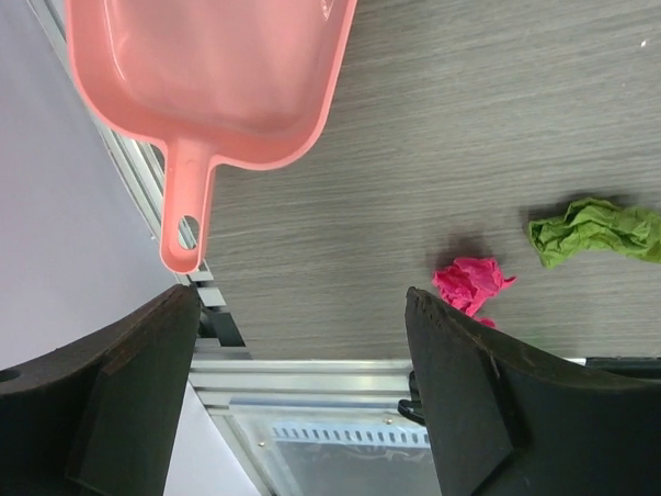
Q: If you crop this photo from the top edge downward, is the green scrap at (593, 225) the last of the two to be cut away, compared with the pink dustpan at (214, 67)? Format: JSON
A: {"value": "yes"}
Q: Is it accurate to tell a viewer of this photo that the pink dustpan at (214, 67) sits on the right side of the green scrap at (593, 225)? Format: JSON
A: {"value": "no"}
Q: If the arm carries something sideways from the green scrap at (593, 225) to the pink dustpan at (214, 67), which direction does it move across the picture, right or left? Format: JSON
A: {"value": "left"}
